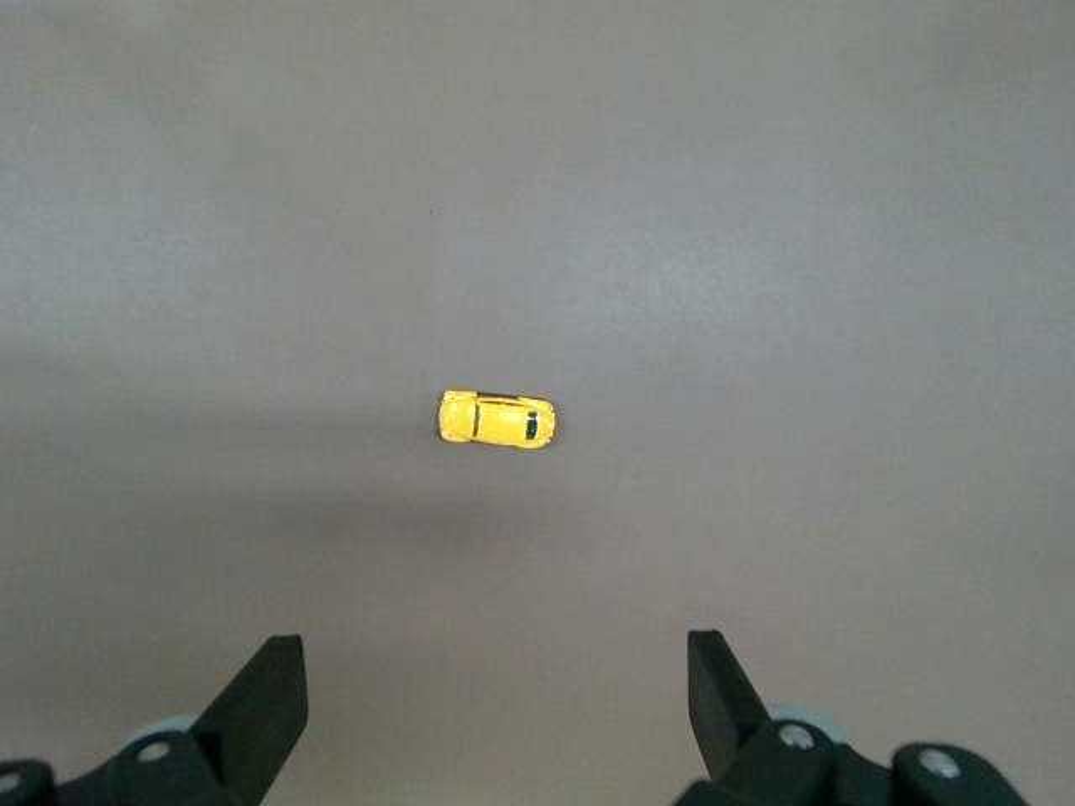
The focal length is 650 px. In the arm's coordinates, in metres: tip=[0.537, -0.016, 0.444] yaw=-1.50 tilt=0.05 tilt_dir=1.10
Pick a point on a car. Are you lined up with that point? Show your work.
Car: at (487, 418)
Where the gripper would land: (545, 430)
Offset right in the picture ≈ -0.049 m
Offset up in the picture ≈ 0.012 m
Picture right, in the arm's axes = (cos(yaw), sin(yaw)) = (cos(-1.50), sin(-1.50)) = (0.071, -0.997)
Picture up, in the arm's axes = (-sin(yaw), cos(yaw)) = (0.997, 0.071)
Move = offset right × picture right + offset up × picture up = -0.049 × (0.071, -0.997) + 0.012 × (0.997, 0.071) = (0.008, 0.050) m
Goal = tip + move = (0.537, -0.016) + (0.008, 0.050) = (0.545, 0.034) m
Distance to move = √(0.008² + 0.050²) = 0.051 m
Lined up (within 0.02 m)? 0.051 ≥ 0.02, so no
